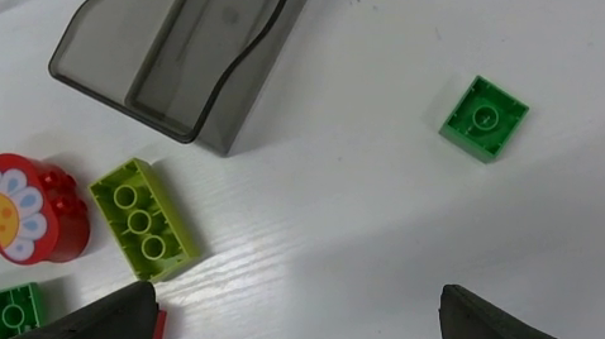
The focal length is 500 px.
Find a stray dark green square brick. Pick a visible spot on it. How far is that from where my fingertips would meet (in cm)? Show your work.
Where the fingertips would meet: pixel (295, 296), depth: about 14.9 cm
Stray dark green square brick: pixel (487, 115), depth: about 26.0 cm
Ahead = object depth - fingertip depth = 26.0 - 14.9 = 11.1 cm
Right of the fingertips: about 9.7 cm
Down from the fingertips: about -8.1 cm
Total distance = sqrt(ahead^2 + right^2 + down^2) = sqrt(11.1^2 + 9.7^2 + (-8.1)^2) = 16.8 cm
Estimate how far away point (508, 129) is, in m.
0.26
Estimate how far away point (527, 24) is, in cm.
27.2
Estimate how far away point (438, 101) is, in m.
0.28
